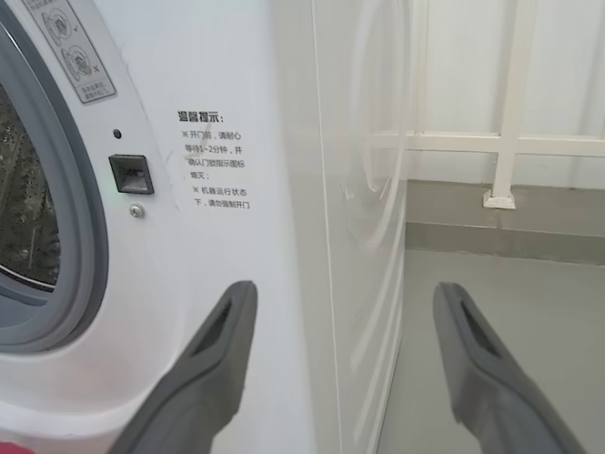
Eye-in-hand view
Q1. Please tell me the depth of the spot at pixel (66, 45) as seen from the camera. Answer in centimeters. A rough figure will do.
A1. 24 cm

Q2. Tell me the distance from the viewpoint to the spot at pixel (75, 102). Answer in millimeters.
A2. 253 mm

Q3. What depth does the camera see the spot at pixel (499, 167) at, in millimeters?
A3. 1097 mm

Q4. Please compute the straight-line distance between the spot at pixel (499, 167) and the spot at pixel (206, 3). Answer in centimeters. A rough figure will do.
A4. 105 cm

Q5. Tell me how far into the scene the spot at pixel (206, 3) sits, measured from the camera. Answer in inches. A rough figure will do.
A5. 7 in

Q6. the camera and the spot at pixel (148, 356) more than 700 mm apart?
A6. no

